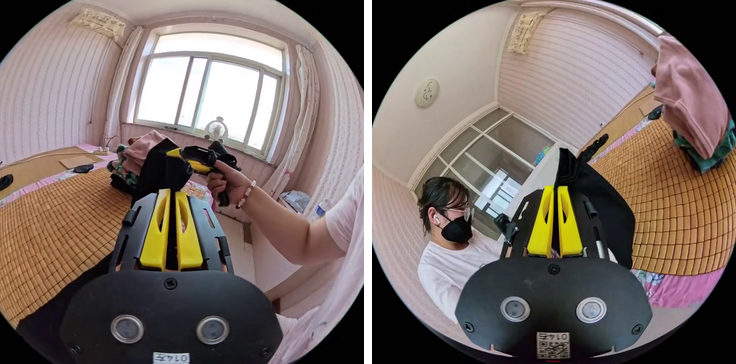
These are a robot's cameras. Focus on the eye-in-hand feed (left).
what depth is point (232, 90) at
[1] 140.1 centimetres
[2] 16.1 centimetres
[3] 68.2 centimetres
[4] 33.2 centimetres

1

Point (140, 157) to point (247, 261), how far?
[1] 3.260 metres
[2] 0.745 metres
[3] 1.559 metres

3

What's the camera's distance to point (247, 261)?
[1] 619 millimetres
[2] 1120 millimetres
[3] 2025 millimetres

2

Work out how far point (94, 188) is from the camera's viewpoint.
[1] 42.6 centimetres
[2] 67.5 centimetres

2

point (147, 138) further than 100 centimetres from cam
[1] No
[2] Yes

1

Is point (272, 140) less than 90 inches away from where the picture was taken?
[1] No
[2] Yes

2

